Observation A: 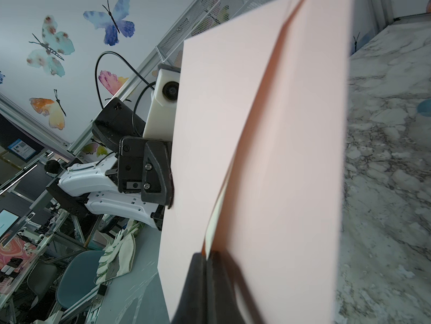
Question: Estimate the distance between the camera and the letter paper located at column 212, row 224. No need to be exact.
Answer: 91 mm

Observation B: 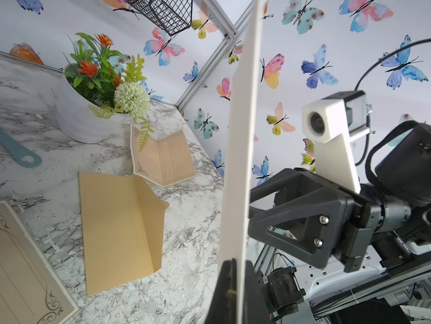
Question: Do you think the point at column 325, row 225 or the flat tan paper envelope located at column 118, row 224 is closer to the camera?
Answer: the point at column 325, row 225

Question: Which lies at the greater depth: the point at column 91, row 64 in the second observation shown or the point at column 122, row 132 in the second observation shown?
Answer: the point at column 122, row 132 in the second observation shown

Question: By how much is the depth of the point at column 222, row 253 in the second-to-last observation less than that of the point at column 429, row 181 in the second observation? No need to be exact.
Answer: 46 mm

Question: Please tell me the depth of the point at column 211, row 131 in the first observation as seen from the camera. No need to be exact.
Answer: 89 mm

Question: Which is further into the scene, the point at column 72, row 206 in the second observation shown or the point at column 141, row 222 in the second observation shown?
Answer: the point at column 141, row 222 in the second observation shown

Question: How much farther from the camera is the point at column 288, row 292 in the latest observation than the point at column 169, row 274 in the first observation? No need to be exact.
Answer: 250 mm

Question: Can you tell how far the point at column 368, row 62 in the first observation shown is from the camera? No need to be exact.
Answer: 519 mm

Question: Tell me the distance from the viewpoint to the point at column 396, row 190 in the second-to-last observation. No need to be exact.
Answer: 304 mm

